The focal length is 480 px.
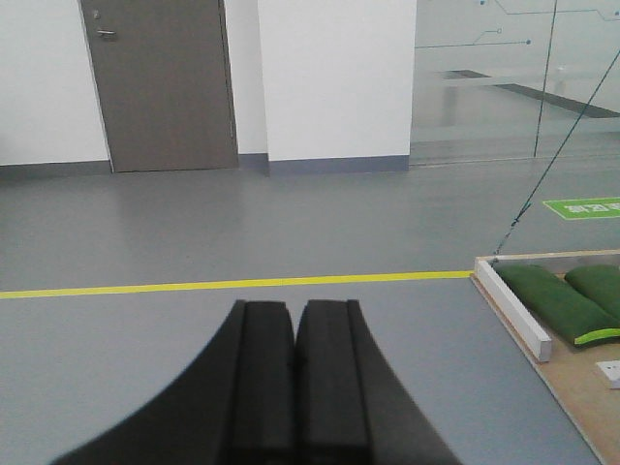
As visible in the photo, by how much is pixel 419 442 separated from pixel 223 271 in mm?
2017

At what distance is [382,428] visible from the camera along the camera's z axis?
0.082 metres

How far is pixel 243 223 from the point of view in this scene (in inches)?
99.69

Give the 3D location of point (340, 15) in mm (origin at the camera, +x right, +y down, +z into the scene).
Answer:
(257, -1186, 2937)

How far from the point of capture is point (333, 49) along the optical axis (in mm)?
3005

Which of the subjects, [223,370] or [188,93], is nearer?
[223,370]

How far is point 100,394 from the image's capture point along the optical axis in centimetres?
139.4

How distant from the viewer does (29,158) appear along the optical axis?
3454 mm

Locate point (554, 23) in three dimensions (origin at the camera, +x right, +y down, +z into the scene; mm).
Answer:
(1637, -1194, 3088)

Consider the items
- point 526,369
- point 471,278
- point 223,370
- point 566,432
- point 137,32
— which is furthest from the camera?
point 137,32

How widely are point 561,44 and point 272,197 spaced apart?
2.125m

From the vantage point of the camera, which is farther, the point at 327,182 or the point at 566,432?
the point at 327,182

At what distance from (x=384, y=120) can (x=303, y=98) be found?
55.1 centimetres

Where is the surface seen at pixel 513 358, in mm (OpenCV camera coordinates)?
(647, 446, 1449)

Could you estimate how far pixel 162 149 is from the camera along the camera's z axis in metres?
3.461

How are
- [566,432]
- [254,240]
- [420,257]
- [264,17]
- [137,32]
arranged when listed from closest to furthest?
[566,432] → [420,257] → [254,240] → [264,17] → [137,32]

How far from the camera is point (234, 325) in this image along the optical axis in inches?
4.41

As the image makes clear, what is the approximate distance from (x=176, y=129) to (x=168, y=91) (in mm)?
263

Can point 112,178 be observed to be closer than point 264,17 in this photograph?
No

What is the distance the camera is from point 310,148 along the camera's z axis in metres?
3.225

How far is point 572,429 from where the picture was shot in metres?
1.194

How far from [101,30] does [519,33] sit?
2709mm

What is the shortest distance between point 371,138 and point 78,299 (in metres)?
2.059
